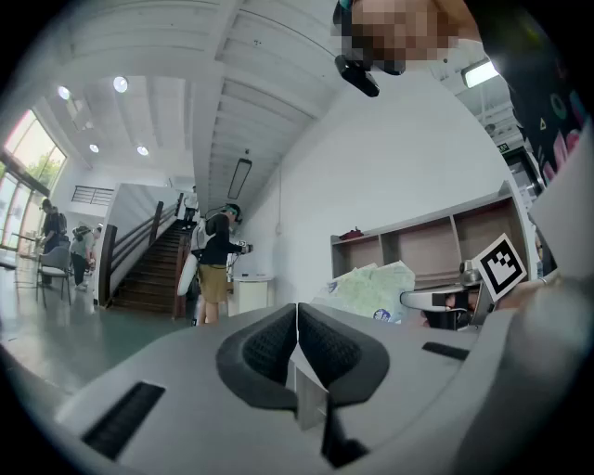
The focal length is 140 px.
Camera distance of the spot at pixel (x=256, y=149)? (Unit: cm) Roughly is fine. 198 cm.
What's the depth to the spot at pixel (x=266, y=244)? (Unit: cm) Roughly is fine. 222 cm.
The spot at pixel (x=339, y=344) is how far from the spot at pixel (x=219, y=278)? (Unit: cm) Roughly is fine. 152 cm.
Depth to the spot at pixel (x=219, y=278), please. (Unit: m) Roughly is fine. 1.30 m.
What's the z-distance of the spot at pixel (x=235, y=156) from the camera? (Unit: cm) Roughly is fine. 205 cm.
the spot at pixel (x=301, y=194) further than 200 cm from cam No.
